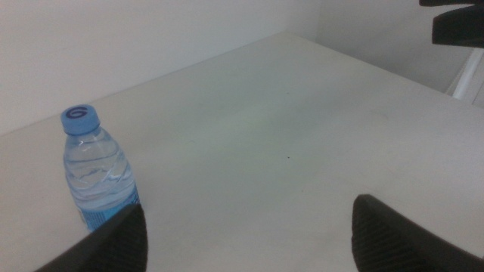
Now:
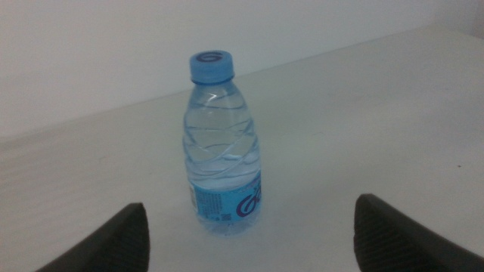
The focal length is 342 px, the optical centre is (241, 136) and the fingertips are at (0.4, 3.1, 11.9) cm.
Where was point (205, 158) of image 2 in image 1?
[85, 186]
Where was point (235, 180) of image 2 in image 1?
[118, 195]
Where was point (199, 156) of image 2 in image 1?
[80, 186]
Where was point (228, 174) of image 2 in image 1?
[111, 192]
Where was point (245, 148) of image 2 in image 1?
[122, 168]
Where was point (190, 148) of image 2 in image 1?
[72, 180]
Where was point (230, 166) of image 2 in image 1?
[113, 185]
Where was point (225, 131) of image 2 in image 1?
[99, 160]
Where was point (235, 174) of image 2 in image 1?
[118, 190]
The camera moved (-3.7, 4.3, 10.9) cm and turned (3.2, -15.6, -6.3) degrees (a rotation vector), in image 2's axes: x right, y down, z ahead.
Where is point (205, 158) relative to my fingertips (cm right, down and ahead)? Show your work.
In image 1: (85, 186)
Lens distortion: small
With the camera's turn undone = (85, 186) rotated by (-3.2, 15.6, 6.3) degrees = (181, 190)
Parallax in y = 190 - 158 = 32 px
Pixels from centre = 190 - 136 = 54 px
Depth = (focal length · move down - pixels from centre · move ahead) / parallax = (342 · 4.3 - 54 · 10.9) / 32 = (1470.6 - 588.6) / 32 = 882 / 32 = 27.6 cm
Right of the camera = (x - centre x) · depth / focal length = (205 - 241) · 27.6 / 342 = -2.9 cm
Down from the camera = (y - centre y) · depth / focal length = (158 - 136) · 27.6 / 342 = 1.8 cm
Offset = (right, down, depth) - fingertips = (-2.9, 1.8, 27.6) - (0.4, 3.1, 11.9) = (-3.3, -1.3, 15.7) cm
Would the fingertips close on that exact spot? no
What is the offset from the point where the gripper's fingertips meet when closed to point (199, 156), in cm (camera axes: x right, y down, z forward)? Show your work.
In image 1: (80, 186)
Lens distortion: small
With the camera's turn undone = (80, 186) rotated by (-3.2, 15.6, 6.3) degrees = (177, 189)
Parallax in y = 189 - 156 = 33 px
Pixels from centre = 189 - 136 = 53 px
Depth = (focal length · move down - pixels from centre · move ahead) / parallax = (342 · 4.3 - 53 · 10.9) / 33 = (1470.6 - 577.7) / 33 = 892.9 / 33 = 27.1 cm
Right of the camera = (x - centre x) · depth / focal length = (199 - 241) · 27.1 / 342 = -3.3 cm
Down from the camera = (y - centre y) · depth / focal length = (156 - 136) · 27.1 / 342 = 1.6 cm
Offset = (right, down, depth) - fingertips = (-3.3, 1.6, 27.1) - (0.4, 3.1, 11.9) = (-3.7, -1.5, 15.2) cm
Would the fingertips close on that exact spot? no
